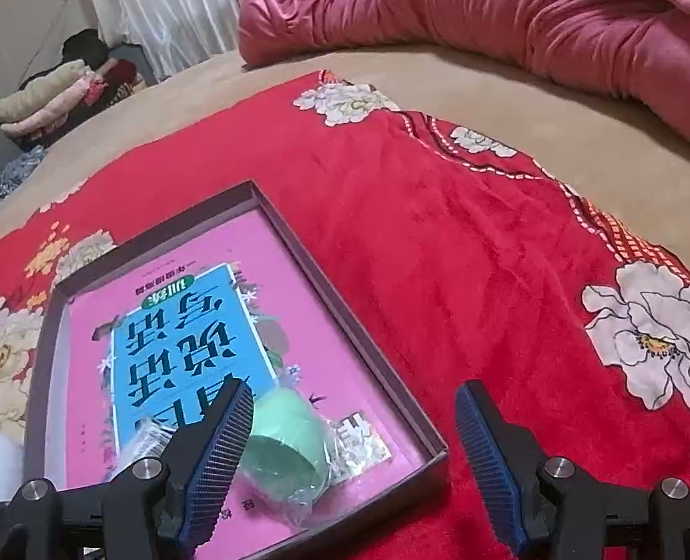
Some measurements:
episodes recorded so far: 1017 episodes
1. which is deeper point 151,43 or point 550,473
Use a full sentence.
Checking point 151,43 against point 550,473, the farther from the camera turns out to be point 151,43.
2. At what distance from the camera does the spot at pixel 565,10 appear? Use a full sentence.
The distance from the camera to the spot at pixel 565,10 comes out to 14.1 inches.
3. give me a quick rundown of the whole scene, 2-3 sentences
A shallow dark-rimmed box sits on a red cloth with white flowers, spread over a beige surface. Inside are a pink item with Chinese text and a rounded mint-green object in clear plastic. There's a bunched pink fabric along the top right and a pile of clothes or bedding at the back left.
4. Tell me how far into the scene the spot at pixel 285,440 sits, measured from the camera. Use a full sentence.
In this image, the depth of the spot at pixel 285,440 is roughly 6.0 inches.
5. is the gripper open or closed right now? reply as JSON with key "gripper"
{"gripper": "open"}
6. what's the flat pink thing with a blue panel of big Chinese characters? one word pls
Book
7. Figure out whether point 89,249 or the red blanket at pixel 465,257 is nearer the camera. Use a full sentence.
Of the red blanket at pixel 465,257 and point 89,249, the camera is closer to the red blanket at pixel 465,257.
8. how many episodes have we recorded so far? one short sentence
We've recorded 1017 episodes so far.
